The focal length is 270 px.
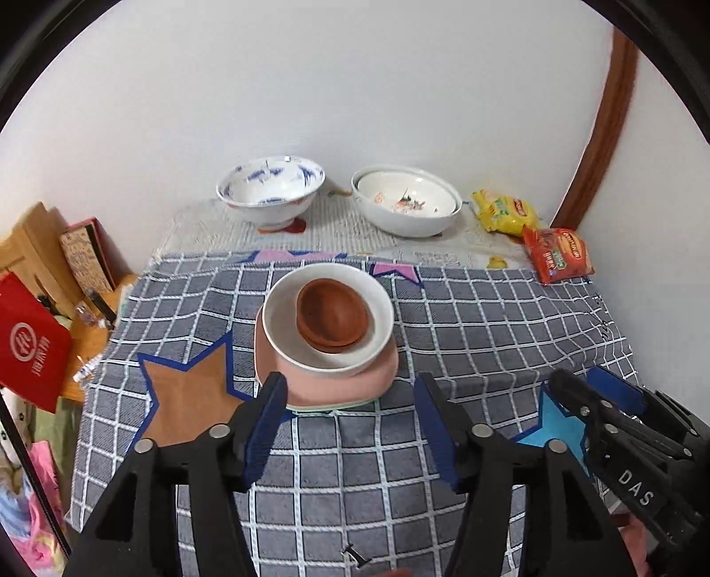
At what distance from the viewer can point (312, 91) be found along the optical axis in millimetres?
366

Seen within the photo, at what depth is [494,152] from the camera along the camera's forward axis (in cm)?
47.2

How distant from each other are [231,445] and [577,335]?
1.649 feet

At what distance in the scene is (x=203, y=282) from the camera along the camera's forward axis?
34.1 cm

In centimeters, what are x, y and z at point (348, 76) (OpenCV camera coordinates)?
(-0.5, -40.7, 34.9)

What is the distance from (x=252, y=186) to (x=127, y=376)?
1.260 ft

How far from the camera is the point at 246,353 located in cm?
29.2

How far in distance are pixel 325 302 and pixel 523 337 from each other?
11.49 inches

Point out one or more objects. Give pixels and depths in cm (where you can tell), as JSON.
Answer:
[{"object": "blue-patterned bowl", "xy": [271, 193], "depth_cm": 46.7}, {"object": "red bag", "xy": [31, 346]}, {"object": "pink plate", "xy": [311, 382]}, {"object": "brown clay bowl", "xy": [332, 316], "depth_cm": 27.7}, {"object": "white bowl", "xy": [284, 331], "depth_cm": 24.6}]

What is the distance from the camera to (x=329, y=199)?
0.506 m

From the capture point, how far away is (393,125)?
1.415 ft

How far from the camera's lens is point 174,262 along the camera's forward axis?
1.209 ft

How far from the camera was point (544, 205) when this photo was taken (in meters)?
0.581

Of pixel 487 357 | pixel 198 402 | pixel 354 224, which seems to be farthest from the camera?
pixel 354 224

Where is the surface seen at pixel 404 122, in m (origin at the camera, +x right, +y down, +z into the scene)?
(0.102, -0.357, 0.427)

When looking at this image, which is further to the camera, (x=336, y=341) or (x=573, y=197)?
(x=573, y=197)

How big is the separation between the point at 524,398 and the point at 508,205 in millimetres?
405

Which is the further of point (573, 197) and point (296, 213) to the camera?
point (573, 197)
